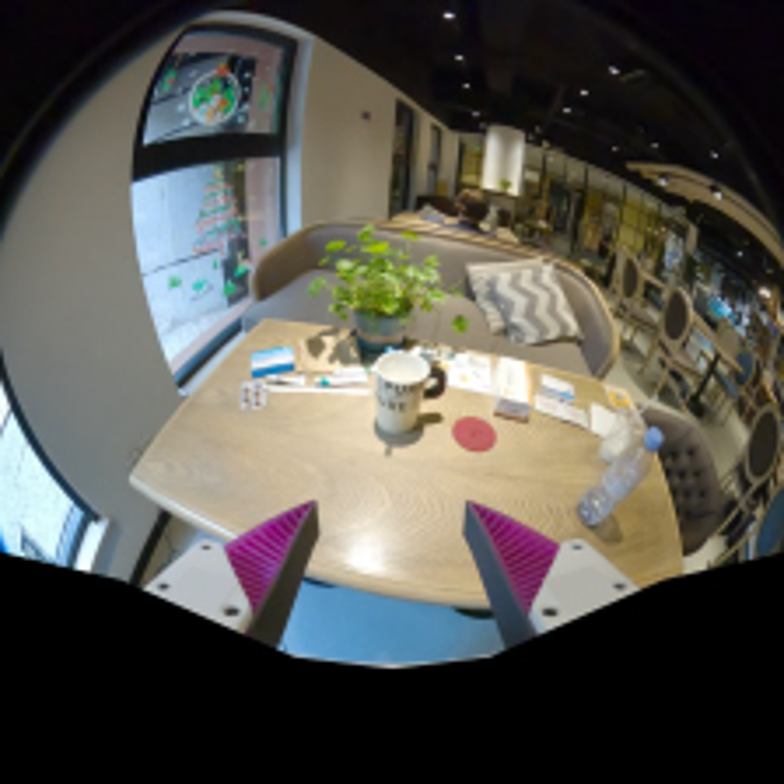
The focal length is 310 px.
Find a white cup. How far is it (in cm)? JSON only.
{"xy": [397, 369], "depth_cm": 55.1}
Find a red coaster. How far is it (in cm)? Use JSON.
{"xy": [470, 435], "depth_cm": 58.3}
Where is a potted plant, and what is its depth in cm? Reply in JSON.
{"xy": [379, 285], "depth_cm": 64.8}
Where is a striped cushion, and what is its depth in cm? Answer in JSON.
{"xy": [533, 306], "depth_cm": 128.6}
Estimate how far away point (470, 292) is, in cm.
156.5
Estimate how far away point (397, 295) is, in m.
0.63
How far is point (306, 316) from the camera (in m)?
1.25
